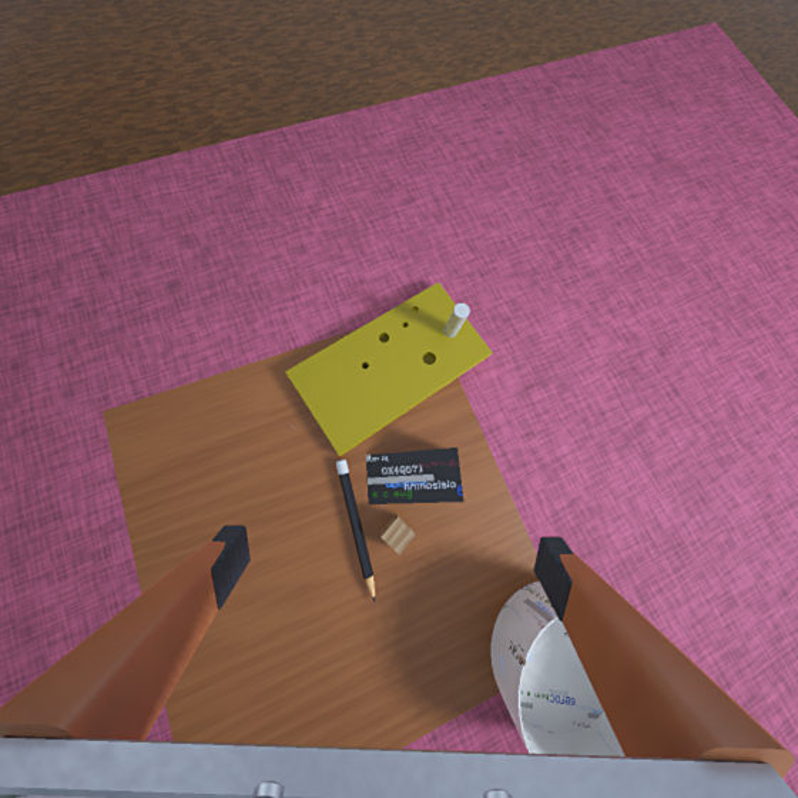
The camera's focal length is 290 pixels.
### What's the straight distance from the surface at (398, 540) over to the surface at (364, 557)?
approx. 0.039 metres

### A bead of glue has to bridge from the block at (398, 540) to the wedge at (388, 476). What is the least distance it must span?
approx. 0.011 metres

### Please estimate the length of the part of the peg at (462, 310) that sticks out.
approx. 0.047 metres

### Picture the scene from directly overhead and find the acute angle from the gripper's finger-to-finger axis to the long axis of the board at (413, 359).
approx. 37°

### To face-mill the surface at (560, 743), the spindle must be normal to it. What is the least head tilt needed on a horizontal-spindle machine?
approx. 4°

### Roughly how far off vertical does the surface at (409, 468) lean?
approx. 65°

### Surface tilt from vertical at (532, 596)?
approx. 4°

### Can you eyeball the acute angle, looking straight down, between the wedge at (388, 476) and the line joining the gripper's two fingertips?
approx. 6°

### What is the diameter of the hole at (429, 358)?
approx. 0.015 metres

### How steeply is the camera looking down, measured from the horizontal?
approx. 77°

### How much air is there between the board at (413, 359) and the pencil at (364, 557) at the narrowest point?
approx. 0.005 metres

